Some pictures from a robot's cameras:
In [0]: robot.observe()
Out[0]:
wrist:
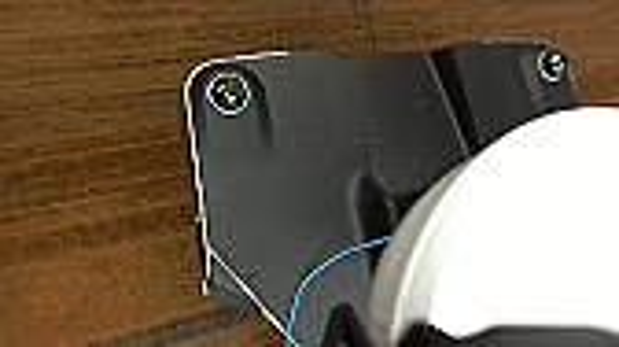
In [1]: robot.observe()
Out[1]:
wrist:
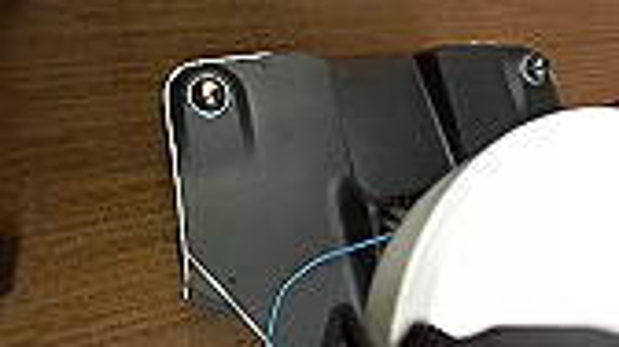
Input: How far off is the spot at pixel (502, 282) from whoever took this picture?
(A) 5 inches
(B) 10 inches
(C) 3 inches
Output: (A) 5 inches
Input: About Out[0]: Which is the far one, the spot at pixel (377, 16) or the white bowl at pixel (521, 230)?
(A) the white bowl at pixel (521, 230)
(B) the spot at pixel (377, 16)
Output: (B) the spot at pixel (377, 16)
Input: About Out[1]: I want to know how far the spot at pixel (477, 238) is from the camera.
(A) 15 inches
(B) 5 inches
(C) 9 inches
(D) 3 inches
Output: (B) 5 inches
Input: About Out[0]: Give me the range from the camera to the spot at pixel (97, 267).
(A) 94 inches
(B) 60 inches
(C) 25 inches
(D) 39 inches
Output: (C) 25 inches
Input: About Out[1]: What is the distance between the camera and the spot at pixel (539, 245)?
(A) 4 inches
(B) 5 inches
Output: (B) 5 inches
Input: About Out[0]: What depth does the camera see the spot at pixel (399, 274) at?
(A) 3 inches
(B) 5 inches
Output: (B) 5 inches
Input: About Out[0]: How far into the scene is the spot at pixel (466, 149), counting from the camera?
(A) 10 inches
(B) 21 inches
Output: (B) 21 inches
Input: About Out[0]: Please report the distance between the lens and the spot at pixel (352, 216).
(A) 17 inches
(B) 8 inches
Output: (A) 17 inches
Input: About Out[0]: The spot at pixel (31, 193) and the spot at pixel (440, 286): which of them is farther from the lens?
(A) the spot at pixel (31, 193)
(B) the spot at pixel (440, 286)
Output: (A) the spot at pixel (31, 193)
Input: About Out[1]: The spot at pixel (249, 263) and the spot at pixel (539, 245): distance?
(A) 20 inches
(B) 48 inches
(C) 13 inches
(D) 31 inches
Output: (C) 13 inches
